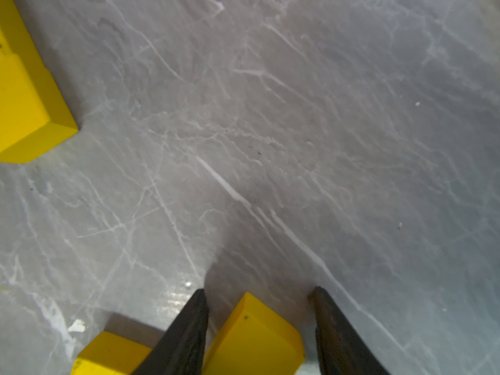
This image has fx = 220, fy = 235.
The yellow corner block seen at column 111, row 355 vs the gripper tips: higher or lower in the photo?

lower

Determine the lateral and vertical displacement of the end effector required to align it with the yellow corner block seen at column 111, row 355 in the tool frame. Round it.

6cm left, then 1cm down

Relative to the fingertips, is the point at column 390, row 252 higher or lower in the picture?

higher

